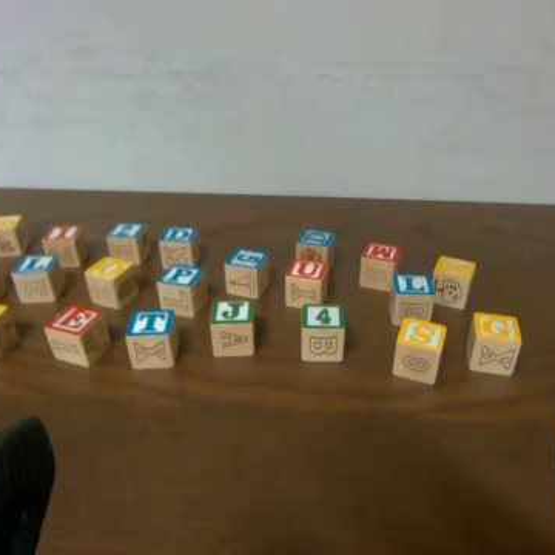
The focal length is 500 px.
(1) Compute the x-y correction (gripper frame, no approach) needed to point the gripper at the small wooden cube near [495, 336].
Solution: right: 13.5 cm; down: 10.7 cm
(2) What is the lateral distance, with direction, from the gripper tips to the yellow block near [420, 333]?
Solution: right: 8.4 cm
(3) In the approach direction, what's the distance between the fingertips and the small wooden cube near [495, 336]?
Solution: 21.9 cm
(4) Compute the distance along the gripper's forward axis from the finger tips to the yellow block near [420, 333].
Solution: 22.2 cm
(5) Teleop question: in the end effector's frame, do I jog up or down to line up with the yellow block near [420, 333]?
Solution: down
